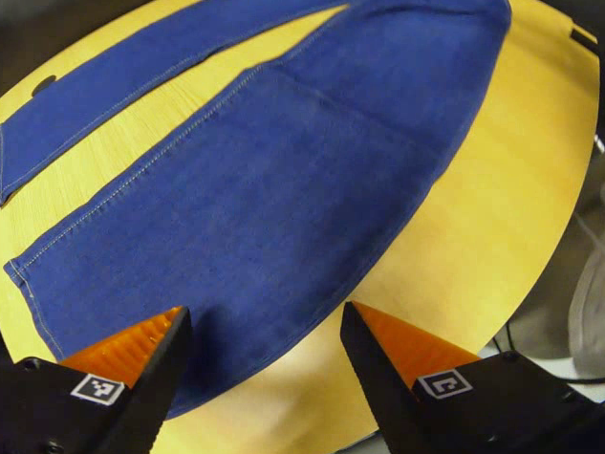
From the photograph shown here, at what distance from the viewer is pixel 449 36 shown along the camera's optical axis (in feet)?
0.812

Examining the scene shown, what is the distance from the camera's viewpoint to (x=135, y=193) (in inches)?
7.77

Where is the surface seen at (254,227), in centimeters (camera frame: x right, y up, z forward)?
(-2.9, -0.1, 18.4)

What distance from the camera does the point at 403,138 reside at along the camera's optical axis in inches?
8.10

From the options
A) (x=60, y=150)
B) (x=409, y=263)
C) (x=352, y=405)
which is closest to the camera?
(x=352, y=405)

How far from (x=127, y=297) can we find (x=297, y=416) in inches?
5.19

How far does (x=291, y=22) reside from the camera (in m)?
0.275

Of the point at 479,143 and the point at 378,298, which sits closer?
the point at 378,298

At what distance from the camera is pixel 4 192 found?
20.2 cm

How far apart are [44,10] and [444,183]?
644mm

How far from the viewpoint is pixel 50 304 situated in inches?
6.38

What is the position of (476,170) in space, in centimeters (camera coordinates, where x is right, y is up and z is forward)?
(13.0, 4.2, 19.7)

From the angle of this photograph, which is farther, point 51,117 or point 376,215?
point 51,117

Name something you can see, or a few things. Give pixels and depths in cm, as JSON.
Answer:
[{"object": "yellow wooden tabletop", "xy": [492, 200], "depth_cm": 18.8}, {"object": "jeans", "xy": [263, 172], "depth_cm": 19.8}]

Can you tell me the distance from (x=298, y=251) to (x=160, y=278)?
88mm

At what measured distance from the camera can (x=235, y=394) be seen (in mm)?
148

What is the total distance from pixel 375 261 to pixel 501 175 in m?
0.127

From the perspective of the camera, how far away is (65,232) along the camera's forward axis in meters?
0.186
